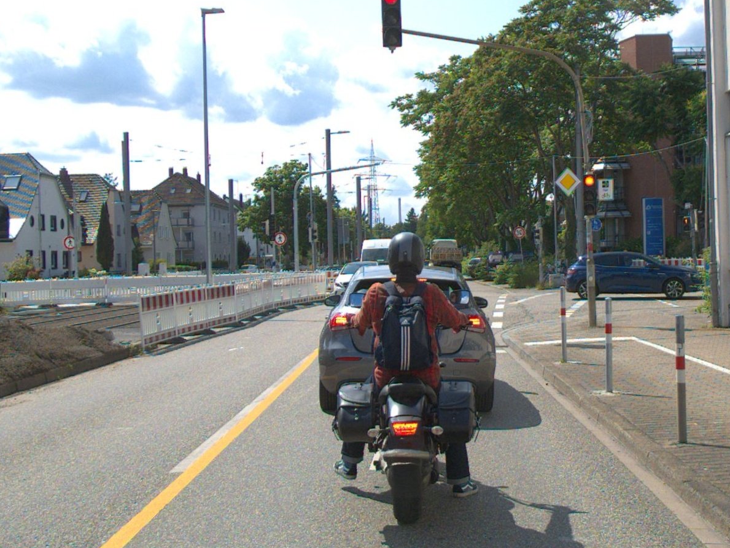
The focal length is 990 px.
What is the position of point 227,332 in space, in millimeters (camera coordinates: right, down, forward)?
(-3201, 1307, 23655)

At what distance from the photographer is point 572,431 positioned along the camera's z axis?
881cm

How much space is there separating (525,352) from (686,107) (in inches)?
1375

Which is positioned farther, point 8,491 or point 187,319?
point 187,319

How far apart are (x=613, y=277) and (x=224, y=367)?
18.2 metres

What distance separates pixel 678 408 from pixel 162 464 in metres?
4.67

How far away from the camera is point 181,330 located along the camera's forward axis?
21.5m

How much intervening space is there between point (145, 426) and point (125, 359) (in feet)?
28.7

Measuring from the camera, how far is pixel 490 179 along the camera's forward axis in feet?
244

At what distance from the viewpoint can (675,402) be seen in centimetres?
955

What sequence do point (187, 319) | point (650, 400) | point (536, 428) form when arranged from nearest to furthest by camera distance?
point (536, 428) < point (650, 400) < point (187, 319)

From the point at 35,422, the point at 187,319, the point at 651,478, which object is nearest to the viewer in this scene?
the point at 651,478

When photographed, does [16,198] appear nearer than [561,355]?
No

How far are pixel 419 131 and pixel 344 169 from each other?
23.0m

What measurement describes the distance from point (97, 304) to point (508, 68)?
22683 mm

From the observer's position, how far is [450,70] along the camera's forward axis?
71123mm

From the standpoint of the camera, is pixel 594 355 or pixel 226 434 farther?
pixel 594 355

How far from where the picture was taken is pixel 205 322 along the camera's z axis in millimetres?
23274

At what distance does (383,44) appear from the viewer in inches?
768

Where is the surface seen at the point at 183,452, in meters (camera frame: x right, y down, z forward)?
(-1.46, 1.38, 8.23)

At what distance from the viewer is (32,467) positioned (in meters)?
8.02

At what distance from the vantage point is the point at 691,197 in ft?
152

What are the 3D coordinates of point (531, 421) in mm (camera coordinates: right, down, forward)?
(1587, 1334, 9348)
